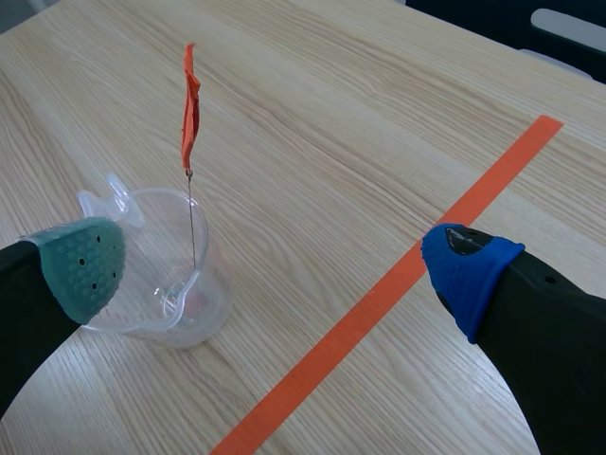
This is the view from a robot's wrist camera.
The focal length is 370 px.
Where along the depth axis is the surface at (528, 124), counting from the camera? I need it in m.
around 0.327 meters
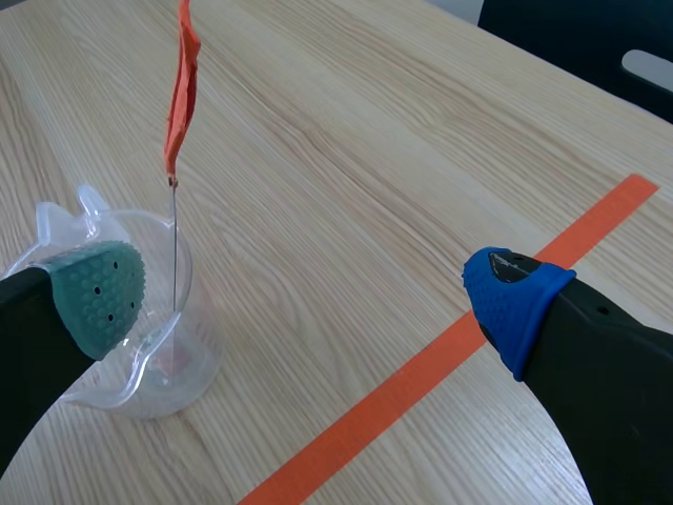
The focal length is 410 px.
Where along the depth axis is the surface at (106, 257), counting from the camera? I need it in m.
around 0.095 meters
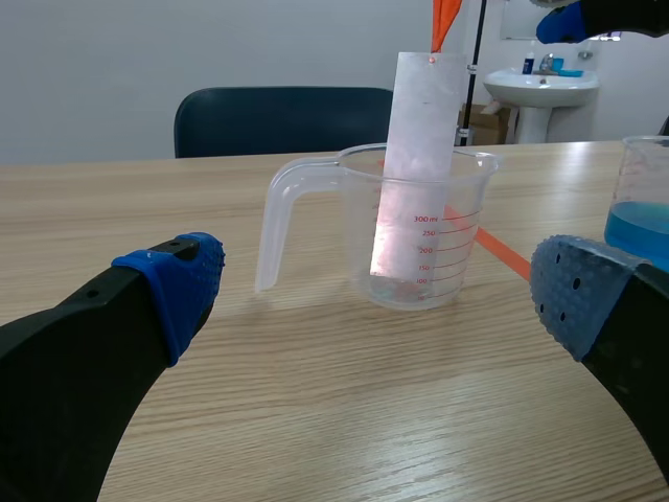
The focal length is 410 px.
Where along the depth axis is the surface at (375, 287), counting from the camera? I need it in m.
around 0.246 meters
